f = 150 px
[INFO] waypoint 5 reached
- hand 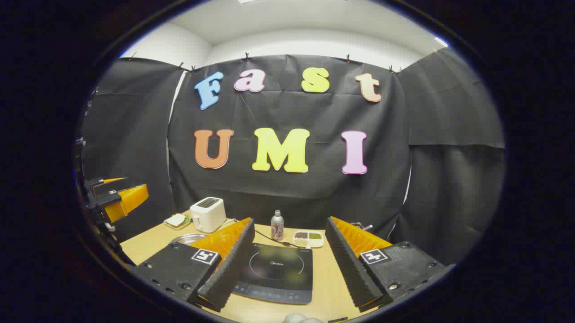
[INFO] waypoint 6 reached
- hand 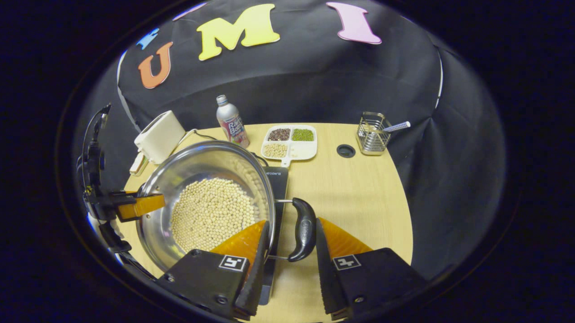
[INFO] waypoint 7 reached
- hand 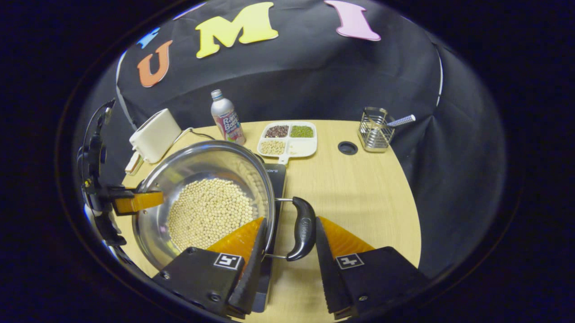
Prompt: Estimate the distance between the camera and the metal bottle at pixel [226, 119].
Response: 0.342 metres

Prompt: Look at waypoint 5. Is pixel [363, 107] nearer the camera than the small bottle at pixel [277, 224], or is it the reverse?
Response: the small bottle at pixel [277, 224]

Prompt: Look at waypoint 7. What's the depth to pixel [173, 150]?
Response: 0.477 metres

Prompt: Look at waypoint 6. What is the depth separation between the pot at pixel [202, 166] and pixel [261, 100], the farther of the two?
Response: 0.319 metres

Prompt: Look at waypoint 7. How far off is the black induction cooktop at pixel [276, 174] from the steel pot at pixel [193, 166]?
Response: 0.170 metres

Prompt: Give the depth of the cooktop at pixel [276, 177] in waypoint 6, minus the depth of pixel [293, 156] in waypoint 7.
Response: -0.046 metres

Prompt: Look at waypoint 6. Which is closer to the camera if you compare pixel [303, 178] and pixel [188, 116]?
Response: pixel [303, 178]

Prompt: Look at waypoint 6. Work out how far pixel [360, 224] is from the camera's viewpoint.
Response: 0.239 metres

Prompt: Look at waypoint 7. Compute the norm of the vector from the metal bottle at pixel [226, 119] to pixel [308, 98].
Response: 0.344 metres

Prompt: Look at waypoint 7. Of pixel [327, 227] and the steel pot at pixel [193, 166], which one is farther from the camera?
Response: the steel pot at pixel [193, 166]

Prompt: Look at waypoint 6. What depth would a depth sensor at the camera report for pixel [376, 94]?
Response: 0.453 metres

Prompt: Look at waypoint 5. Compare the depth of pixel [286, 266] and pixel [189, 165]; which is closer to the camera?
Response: pixel [286, 266]

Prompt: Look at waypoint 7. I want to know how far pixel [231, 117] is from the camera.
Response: 0.351 metres

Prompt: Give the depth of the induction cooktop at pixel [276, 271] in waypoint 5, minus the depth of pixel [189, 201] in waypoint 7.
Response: 0.148 metres

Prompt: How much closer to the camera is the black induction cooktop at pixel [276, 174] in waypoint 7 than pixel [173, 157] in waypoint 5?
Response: 0.715 metres

